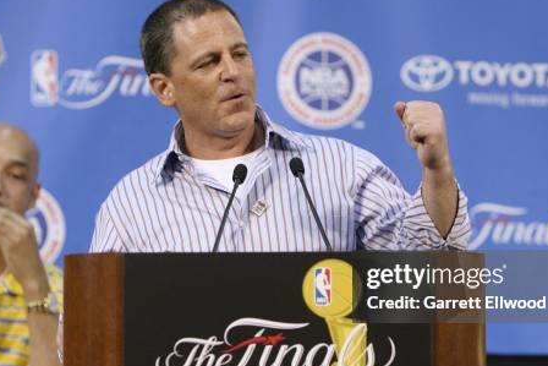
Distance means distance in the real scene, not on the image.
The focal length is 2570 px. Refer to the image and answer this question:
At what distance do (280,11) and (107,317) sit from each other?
4481 mm

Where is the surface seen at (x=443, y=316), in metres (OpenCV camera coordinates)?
(0.31, 0.25, 4.77)

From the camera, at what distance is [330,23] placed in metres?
9.15

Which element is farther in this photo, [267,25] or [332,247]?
[267,25]

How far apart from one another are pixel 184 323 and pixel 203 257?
13cm

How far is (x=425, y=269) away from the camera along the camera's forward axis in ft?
15.7

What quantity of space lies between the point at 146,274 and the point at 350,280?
382 mm

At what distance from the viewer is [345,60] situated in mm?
9190

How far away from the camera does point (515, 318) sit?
5.46 meters

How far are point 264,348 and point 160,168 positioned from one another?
5.83 ft

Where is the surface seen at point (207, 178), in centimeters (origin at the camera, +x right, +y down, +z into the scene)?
(-16, -1, 636)

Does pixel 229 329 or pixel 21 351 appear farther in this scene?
pixel 21 351

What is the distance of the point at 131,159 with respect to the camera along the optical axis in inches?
358

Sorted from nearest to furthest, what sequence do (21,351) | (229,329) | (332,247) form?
1. (229,329)
2. (332,247)
3. (21,351)

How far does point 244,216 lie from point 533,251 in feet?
9.53

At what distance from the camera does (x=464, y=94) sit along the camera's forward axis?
30.1ft

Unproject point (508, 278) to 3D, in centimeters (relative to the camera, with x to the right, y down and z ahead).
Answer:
(50, 20, 546)

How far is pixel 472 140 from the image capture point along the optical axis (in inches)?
362

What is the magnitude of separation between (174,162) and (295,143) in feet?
1.02

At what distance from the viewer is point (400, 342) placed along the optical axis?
474 centimetres

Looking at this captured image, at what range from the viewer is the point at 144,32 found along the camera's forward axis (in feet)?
22.7

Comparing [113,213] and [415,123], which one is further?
[113,213]

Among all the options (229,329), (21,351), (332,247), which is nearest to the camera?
(229,329)
